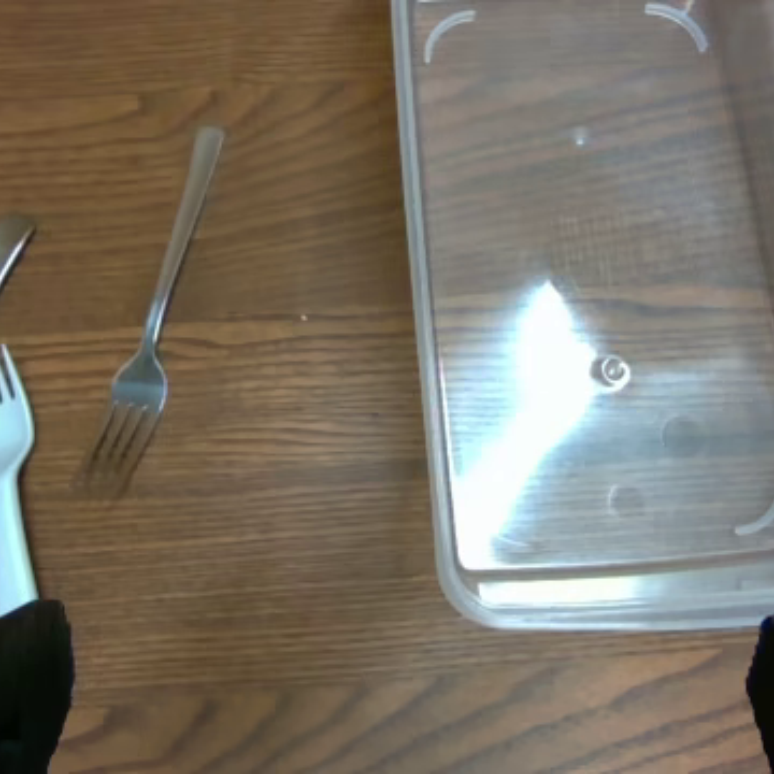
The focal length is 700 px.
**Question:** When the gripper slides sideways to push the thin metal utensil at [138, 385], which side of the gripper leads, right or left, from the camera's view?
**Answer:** left

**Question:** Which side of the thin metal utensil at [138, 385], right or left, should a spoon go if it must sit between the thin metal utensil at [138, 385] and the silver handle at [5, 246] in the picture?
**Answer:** left

